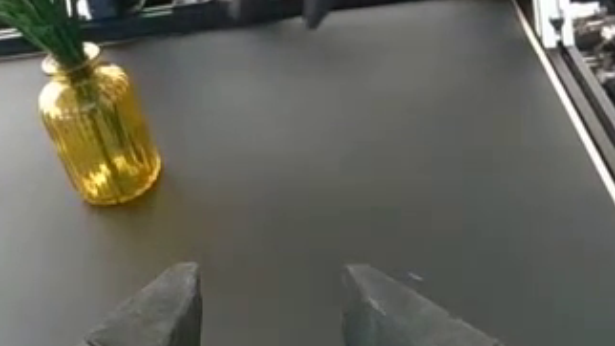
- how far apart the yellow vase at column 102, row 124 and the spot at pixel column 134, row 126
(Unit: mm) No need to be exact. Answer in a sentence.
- They're about 28 mm apart.
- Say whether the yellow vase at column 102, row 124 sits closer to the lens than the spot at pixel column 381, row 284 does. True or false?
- false
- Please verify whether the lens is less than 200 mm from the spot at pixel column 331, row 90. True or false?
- false
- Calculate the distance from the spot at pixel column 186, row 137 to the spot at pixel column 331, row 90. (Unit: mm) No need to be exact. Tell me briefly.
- 115 mm
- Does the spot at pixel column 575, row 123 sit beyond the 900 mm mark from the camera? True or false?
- false
